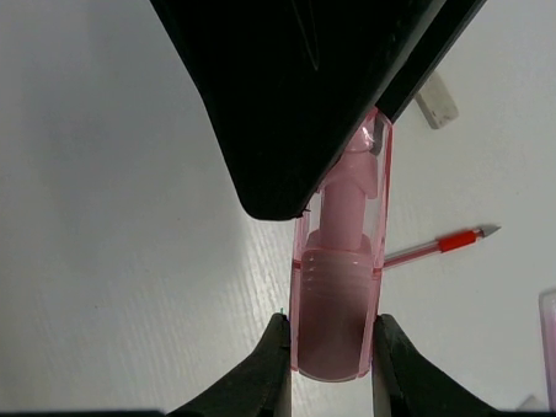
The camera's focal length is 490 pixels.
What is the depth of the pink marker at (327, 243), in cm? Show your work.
Real size ≈ 2.5 cm
Opposite edges: (293, 241), (384, 248)
Size in pixels = √((384 − 293)² + (248 − 241)²) = 91 px
Depth = focal length × real size / size in pixels = 490 × 2.5 / 91 = 13.5 cm
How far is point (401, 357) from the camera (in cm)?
10.6
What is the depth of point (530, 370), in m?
0.411
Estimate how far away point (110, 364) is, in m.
0.311
